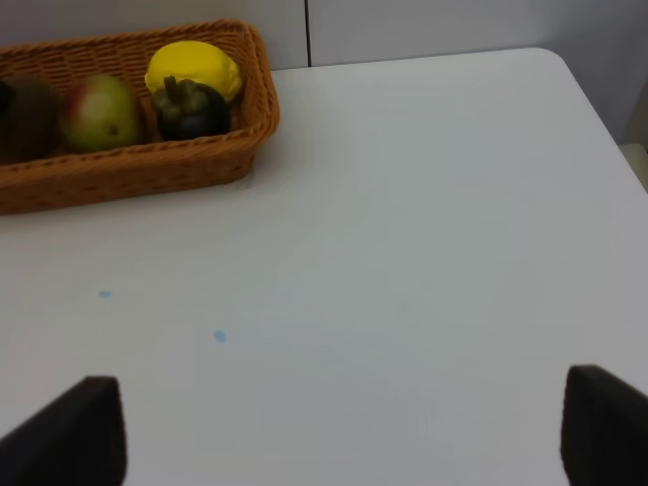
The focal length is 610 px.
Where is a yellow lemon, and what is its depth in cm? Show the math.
Position in the image: (200, 63)
Edge pixels: (150, 64), (240, 74)
Size in pixels = √((240 − 150)² + (74 − 64)²) = 91 px
True size ≈ 8.3 cm
Distance from the camera = focal length × true size / size in pixels = 610 × 8.3 / 91 = 55.6 cm
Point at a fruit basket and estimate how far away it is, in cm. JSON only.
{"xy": [66, 179], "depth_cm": 49.9}
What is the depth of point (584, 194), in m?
0.519
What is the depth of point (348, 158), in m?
0.560
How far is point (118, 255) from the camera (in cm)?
49.2
